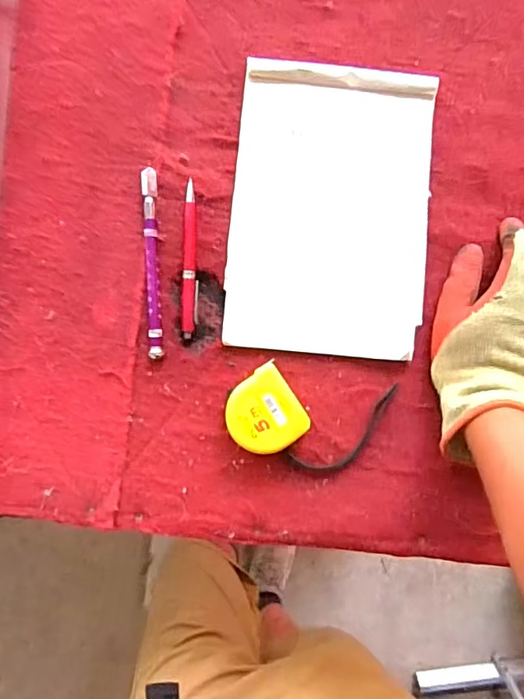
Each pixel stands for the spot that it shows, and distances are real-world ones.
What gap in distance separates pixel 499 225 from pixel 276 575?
1.008 meters

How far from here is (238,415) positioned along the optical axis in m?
0.446

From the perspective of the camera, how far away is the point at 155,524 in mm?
470

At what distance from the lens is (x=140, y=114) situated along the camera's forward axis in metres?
0.472

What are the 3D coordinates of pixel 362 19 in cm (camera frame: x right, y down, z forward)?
(9.5, -31.1, 48.6)

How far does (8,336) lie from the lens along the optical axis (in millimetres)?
462

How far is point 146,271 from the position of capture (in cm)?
46.1

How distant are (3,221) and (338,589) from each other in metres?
1.229

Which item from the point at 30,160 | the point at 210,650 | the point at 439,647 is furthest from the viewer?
the point at 439,647

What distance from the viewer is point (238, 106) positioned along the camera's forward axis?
18.94 inches

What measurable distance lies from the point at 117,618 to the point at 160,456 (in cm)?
115.2

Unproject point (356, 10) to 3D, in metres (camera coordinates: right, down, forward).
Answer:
(0.089, -0.319, 0.485)

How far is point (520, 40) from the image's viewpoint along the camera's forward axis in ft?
1.621

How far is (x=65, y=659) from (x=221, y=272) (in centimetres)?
134.3

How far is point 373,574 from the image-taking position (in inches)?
53.57

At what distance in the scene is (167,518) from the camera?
46.8cm

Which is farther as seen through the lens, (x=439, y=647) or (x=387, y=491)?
(x=439, y=647)

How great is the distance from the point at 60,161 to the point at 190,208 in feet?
0.417

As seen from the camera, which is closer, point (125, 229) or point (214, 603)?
point (125, 229)

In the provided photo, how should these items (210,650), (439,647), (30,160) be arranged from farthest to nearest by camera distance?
1. (439,647)
2. (210,650)
3. (30,160)

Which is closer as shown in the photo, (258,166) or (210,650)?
(258,166)

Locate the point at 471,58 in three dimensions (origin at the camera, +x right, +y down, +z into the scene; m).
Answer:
(0.200, -0.277, 0.491)

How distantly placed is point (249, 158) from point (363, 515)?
348mm
